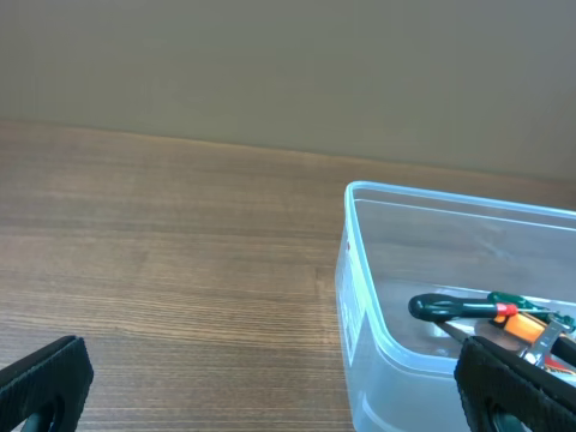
> Determine the left-right offset of the tools located at <492, 315> from the fingertips. Roughly is fine.
Roughly 182 mm to the right for the tools located at <492, 315>.
> Along the approach axis, how far is the tools located at <492, 315> ahead of the jaws? Roughly is fine.
Looks like 186 mm.
